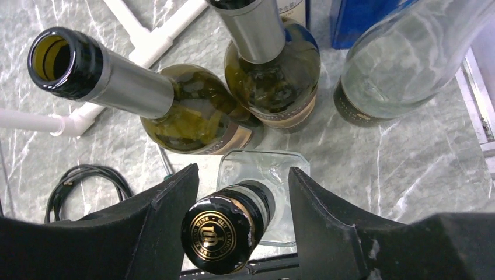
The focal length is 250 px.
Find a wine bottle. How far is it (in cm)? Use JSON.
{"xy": [272, 55], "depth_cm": 14.5}
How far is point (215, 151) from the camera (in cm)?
23.2
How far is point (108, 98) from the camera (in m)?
0.119
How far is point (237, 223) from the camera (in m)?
0.089
